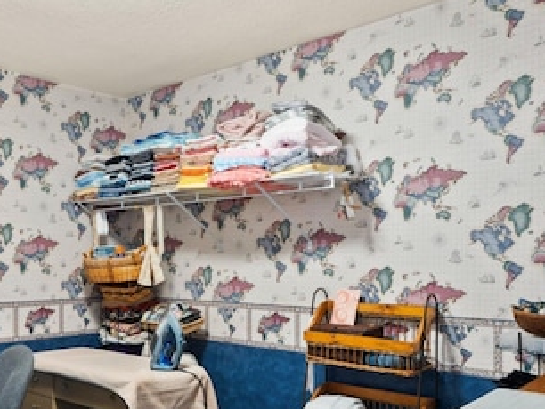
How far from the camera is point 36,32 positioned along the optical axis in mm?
2835

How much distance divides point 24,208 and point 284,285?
62.3 inches

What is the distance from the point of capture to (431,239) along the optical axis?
2.74 m

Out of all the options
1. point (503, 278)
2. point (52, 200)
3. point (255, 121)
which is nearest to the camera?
point (503, 278)

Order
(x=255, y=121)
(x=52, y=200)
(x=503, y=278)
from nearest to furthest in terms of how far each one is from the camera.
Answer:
(x=503, y=278) < (x=255, y=121) < (x=52, y=200)

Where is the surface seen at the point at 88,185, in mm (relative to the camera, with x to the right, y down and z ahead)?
(-1131, -115, 3617)

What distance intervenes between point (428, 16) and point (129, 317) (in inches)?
87.2

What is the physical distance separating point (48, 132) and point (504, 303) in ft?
8.57

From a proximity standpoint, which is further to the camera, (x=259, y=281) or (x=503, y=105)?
(x=259, y=281)

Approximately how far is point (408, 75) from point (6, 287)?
2.37 metres

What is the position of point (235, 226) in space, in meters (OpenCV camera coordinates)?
(-0.22, 0.13, 3.41)

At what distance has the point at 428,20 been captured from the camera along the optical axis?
284cm

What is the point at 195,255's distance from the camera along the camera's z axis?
3576mm

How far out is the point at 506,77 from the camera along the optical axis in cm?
263

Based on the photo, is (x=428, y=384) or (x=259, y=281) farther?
(x=259, y=281)

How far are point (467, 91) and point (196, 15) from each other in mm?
1188

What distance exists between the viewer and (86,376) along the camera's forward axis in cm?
269

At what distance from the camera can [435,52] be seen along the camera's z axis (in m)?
2.81

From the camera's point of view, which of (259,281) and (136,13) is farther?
(259,281)

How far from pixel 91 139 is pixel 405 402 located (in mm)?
2442

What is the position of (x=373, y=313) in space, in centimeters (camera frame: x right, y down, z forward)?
(43, 50, 280)

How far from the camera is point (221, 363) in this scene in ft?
11.0

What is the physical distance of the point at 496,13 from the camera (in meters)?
2.67
